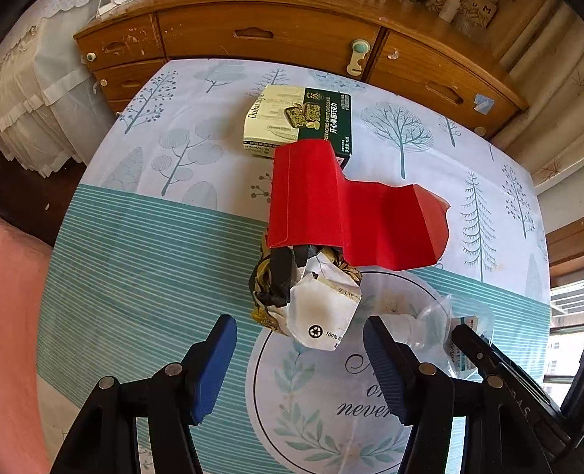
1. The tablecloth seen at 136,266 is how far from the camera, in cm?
19.5 centimeters
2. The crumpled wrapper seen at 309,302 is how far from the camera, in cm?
14.8 centimeters
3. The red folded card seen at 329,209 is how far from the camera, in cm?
16.6 centimeters
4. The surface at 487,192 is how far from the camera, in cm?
26.4 centimeters
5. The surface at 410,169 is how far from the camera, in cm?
25.5 centimeters
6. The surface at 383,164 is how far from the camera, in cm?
25.2 centimeters
